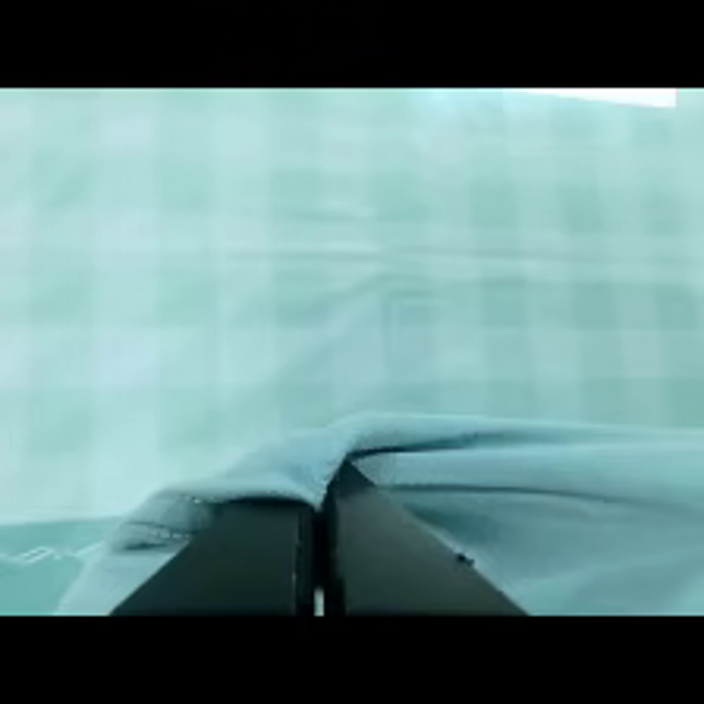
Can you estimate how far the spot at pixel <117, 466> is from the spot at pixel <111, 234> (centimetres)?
15.0 cm
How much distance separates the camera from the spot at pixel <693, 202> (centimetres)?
61.3 cm
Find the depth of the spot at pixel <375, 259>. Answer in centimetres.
53.2 cm
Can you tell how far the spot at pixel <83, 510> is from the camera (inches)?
17.8 in
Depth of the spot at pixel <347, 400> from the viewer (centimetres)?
50.5 cm
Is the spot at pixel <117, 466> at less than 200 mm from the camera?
no
